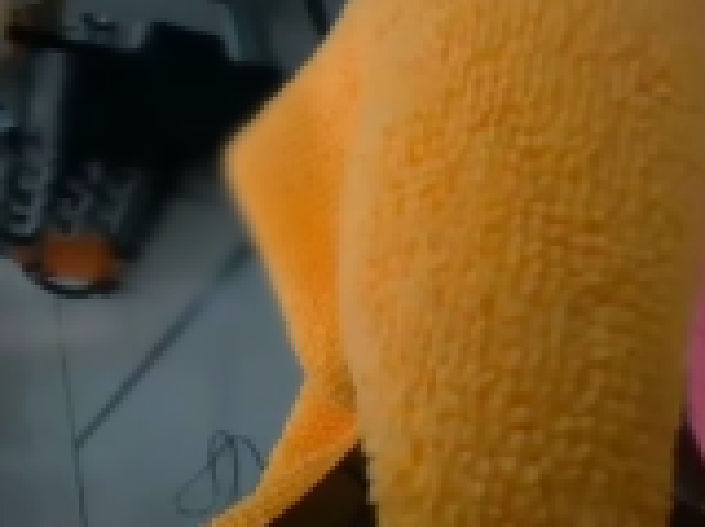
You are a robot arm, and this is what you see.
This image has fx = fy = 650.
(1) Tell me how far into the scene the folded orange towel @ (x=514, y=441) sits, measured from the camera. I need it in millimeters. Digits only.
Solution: 60
